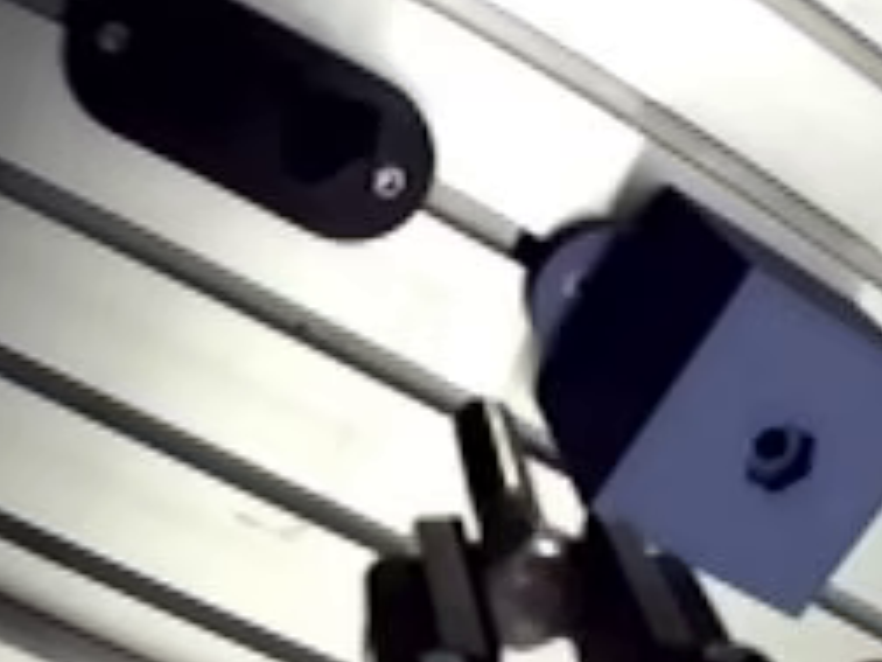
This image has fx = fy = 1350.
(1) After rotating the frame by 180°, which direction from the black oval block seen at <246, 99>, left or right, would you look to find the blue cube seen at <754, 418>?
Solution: left
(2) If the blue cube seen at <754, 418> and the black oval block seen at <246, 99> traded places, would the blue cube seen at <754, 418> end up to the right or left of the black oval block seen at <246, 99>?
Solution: left
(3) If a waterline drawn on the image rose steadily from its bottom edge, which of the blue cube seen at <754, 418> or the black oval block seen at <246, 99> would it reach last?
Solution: the black oval block
